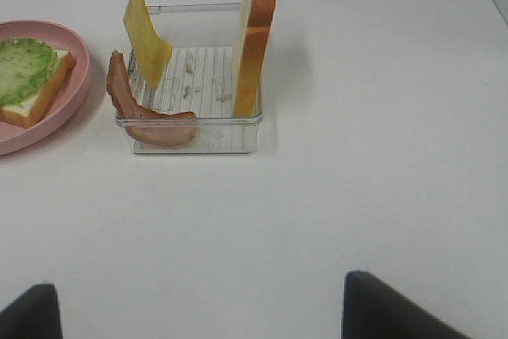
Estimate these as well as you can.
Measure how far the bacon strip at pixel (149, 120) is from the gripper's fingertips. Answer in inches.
13.4
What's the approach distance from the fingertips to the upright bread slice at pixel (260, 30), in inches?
13.4
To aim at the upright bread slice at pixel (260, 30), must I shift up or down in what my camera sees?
up
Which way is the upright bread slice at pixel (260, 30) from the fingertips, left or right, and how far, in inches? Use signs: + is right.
2.5
